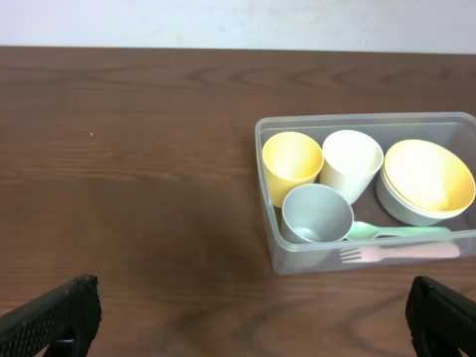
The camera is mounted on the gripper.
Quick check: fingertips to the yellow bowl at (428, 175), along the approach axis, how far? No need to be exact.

34 centimeters

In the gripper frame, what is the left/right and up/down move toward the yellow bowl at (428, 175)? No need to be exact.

right: 25 centimeters, then down: 12 centimeters

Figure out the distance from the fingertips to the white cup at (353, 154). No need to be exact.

35 centimeters

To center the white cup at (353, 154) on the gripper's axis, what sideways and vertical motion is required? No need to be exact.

right: 13 centimeters, then down: 8 centimeters

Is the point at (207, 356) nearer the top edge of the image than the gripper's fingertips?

no

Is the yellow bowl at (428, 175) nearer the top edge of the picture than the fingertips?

yes

